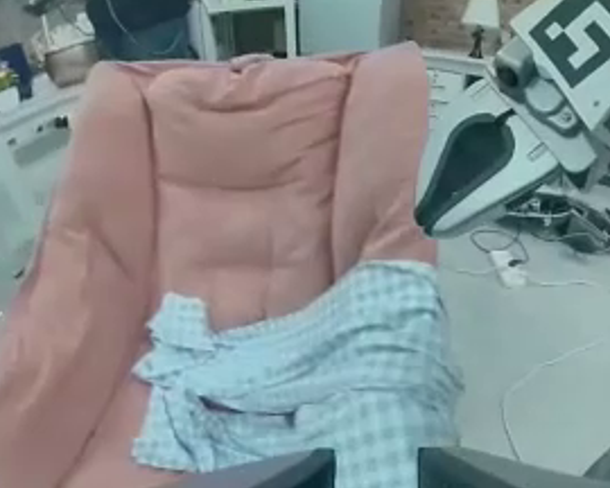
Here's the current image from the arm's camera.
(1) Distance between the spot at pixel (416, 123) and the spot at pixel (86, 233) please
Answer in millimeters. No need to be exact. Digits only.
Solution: 552
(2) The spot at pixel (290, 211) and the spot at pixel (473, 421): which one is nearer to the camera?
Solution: spot at pixel (290, 211)
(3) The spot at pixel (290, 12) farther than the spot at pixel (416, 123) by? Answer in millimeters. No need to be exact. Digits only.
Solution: 1451
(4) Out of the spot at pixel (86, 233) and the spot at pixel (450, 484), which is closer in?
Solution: spot at pixel (450, 484)
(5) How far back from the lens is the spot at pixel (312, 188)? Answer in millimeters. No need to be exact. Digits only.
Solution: 608
